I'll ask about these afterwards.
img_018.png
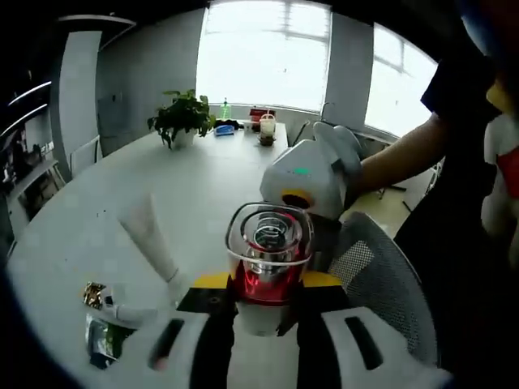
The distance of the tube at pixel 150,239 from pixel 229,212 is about 0.276 meters.
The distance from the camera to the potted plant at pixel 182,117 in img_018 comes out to 0.741 meters.
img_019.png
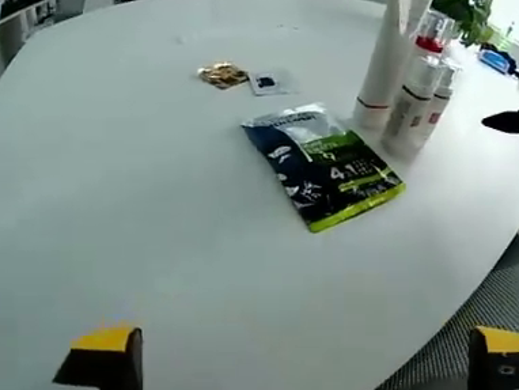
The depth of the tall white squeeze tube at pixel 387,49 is 0.254 meters.
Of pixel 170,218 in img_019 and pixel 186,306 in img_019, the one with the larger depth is pixel 170,218 in img_019.
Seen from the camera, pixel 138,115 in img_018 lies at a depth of 2.054 meters.
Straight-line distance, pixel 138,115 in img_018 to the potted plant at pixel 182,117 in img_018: 2.315 meters.
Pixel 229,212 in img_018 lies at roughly 0.456 meters from the camera.
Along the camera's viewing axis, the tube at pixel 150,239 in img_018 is 0.188 meters out.
